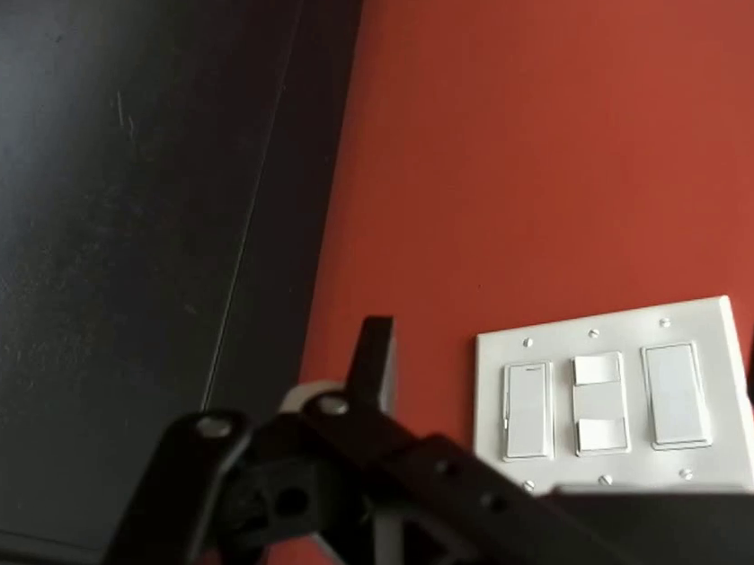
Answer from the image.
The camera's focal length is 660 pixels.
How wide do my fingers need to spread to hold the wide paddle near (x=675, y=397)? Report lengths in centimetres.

2.9 centimetres

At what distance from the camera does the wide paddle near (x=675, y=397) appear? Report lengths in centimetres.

38.7 centimetres

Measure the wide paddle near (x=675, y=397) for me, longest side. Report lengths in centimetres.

6.0 centimetres

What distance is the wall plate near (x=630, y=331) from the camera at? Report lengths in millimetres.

421 millimetres

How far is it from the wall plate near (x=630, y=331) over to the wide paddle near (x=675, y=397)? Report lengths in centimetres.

5.2 centimetres

